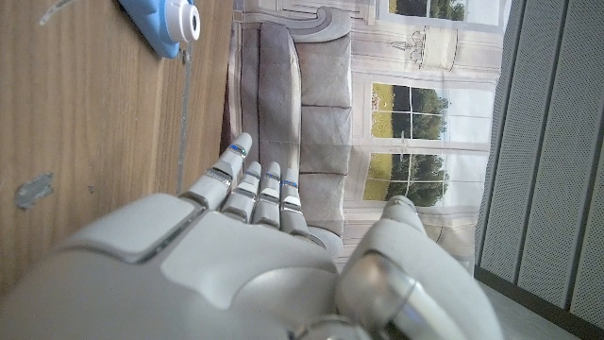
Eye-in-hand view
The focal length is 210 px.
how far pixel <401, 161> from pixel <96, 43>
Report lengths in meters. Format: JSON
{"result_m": 0.658}
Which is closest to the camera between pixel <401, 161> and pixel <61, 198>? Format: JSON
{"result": "pixel <61, 198>"}
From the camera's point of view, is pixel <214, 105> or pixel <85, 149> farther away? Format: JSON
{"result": "pixel <214, 105>"}
